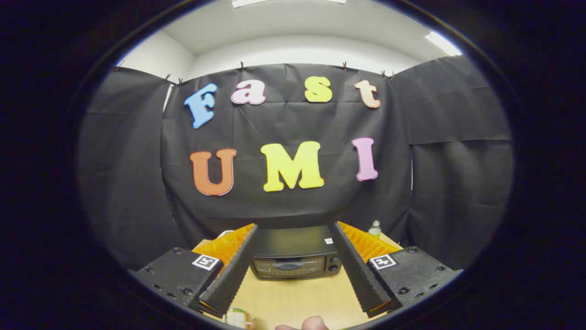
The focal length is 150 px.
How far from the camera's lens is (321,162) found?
3.010 feet

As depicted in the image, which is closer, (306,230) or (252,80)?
(306,230)

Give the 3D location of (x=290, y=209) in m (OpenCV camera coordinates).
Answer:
(-0.040, 0.260, 0.854)

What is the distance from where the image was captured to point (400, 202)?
93.7cm

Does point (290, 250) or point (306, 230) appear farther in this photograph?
point (306, 230)

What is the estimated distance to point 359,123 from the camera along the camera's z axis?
982 mm

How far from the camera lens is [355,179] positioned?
0.916 meters

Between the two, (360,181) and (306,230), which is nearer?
(306,230)

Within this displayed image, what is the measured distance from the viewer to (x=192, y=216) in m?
0.768

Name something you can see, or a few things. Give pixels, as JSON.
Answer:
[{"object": "wooden table", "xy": [298, 298]}]

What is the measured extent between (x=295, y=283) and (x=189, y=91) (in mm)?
1577

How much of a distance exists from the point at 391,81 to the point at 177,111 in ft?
6.464

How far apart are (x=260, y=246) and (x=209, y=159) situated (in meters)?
0.672

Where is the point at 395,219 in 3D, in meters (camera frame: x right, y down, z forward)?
(0.769, 0.436, 0.931)

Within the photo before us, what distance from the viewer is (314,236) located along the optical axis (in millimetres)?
551

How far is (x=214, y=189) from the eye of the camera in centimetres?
80.7

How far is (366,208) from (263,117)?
98.5cm

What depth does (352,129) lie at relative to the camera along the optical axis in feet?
3.182
